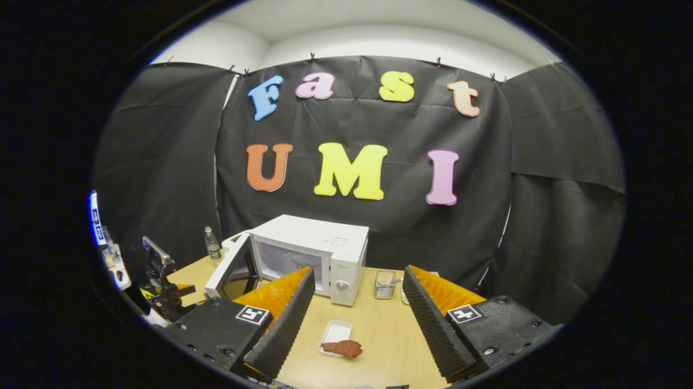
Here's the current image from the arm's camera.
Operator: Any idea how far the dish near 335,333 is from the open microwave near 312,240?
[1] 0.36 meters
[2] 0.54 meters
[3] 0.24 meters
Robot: 1
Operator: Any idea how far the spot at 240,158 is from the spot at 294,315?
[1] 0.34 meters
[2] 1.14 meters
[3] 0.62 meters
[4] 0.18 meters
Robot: 2
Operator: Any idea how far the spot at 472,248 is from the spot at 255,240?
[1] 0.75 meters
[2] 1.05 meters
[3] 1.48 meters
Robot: 2
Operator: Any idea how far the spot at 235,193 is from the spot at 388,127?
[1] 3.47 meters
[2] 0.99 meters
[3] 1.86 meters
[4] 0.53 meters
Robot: 2
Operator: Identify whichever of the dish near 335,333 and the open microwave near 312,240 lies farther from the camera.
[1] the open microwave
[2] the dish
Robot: 1
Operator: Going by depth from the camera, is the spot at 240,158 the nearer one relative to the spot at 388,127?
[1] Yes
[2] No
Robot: 2
